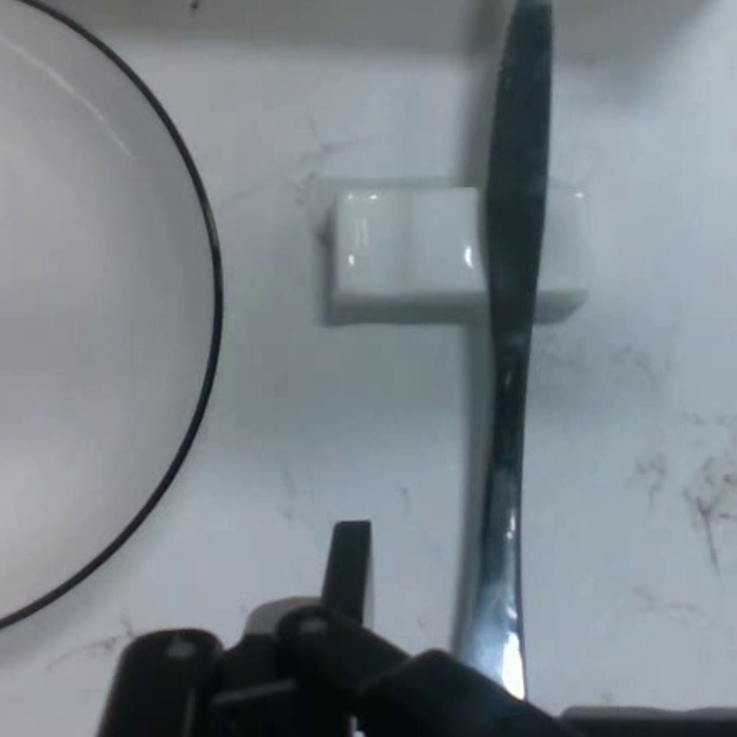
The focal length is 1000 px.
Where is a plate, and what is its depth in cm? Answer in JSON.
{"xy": [58, 279], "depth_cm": 29.1}
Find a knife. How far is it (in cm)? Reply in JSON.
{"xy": [517, 168], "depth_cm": 28.9}
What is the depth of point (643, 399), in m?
0.303
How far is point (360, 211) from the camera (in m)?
0.289
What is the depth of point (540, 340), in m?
0.303
